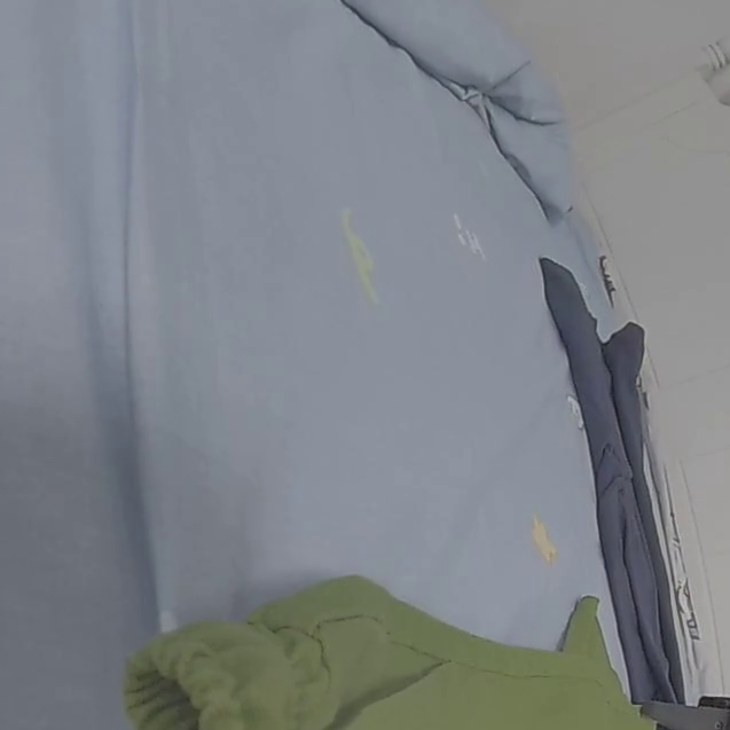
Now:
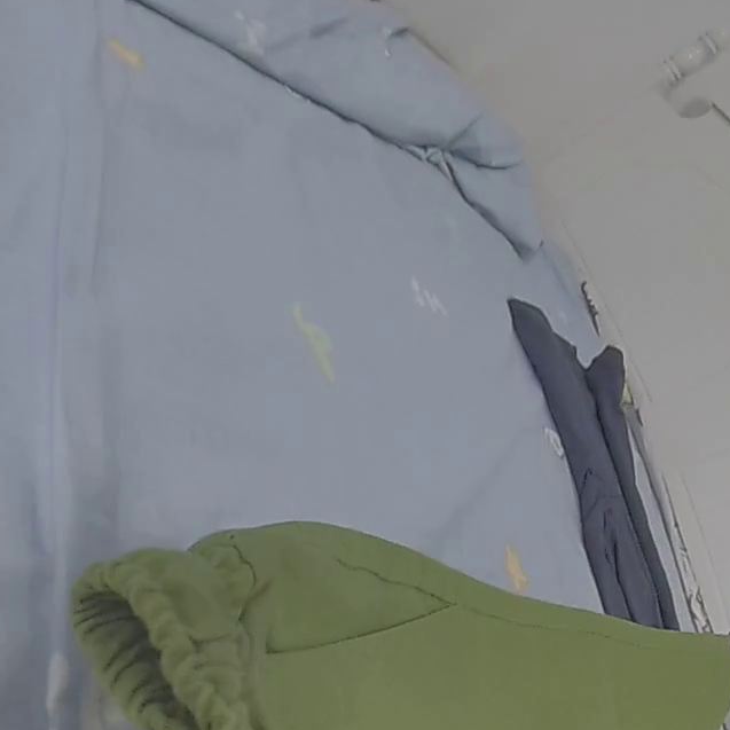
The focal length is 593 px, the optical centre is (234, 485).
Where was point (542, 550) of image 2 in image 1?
[563, 524]
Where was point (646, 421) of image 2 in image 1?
[653, 406]
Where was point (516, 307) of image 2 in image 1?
[548, 267]
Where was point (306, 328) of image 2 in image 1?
[355, 243]
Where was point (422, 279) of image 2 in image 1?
[464, 219]
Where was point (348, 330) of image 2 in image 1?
[396, 255]
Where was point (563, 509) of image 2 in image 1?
[581, 483]
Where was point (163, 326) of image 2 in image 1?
[203, 208]
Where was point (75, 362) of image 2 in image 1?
[97, 230]
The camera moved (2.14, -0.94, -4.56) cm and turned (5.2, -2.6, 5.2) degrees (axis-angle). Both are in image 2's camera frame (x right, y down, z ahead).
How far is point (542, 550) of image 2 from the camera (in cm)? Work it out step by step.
Same point in image 1: (563, 524)
Lens distortion: too large to triangulate
Depth by eye ≈ 43.1 cm
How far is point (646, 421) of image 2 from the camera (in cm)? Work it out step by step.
Same point in image 1: (653, 406)
Lens distortion: too large to triangulate
Depth by eye ≈ 91.8 cm
